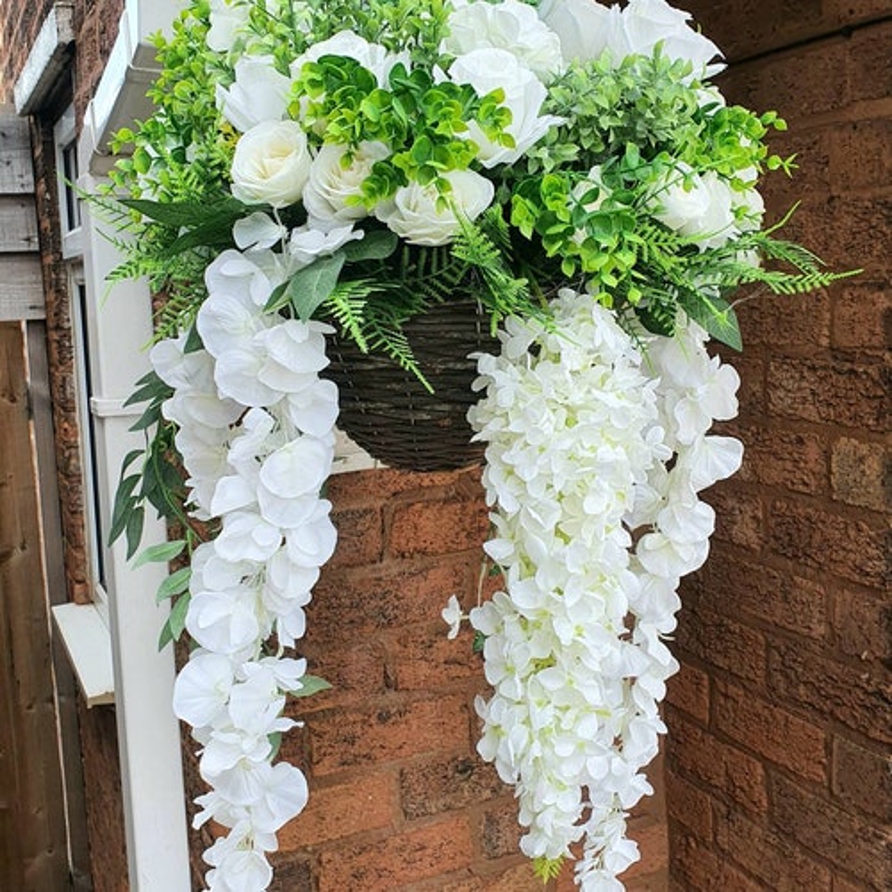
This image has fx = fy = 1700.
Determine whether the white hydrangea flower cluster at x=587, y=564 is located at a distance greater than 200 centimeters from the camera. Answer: no
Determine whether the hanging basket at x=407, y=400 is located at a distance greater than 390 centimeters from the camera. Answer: no
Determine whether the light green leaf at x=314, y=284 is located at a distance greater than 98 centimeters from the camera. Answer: yes
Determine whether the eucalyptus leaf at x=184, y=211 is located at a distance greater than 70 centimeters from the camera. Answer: yes
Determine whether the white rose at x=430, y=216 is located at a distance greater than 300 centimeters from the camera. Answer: no
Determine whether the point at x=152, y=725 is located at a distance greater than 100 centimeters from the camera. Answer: yes
